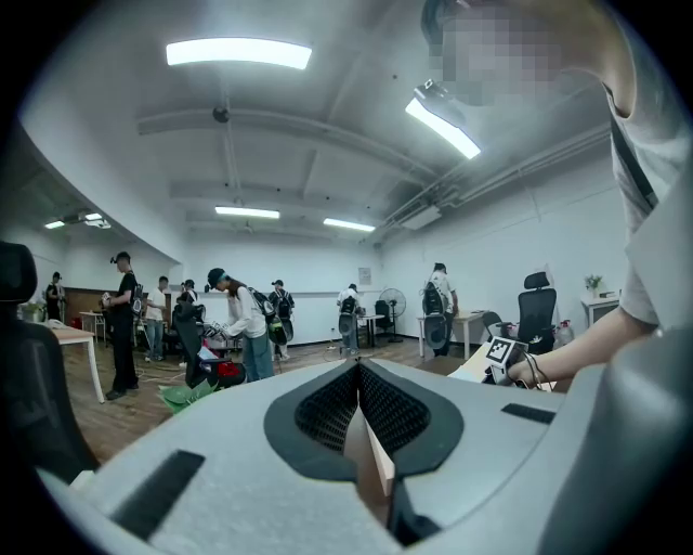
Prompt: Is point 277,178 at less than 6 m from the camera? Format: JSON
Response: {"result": true}

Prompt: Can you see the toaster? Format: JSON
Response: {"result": false}

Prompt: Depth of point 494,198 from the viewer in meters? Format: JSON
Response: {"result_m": 2.35}

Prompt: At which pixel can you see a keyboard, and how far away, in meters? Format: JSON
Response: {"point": null, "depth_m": null}

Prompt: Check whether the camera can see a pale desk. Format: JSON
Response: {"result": true}

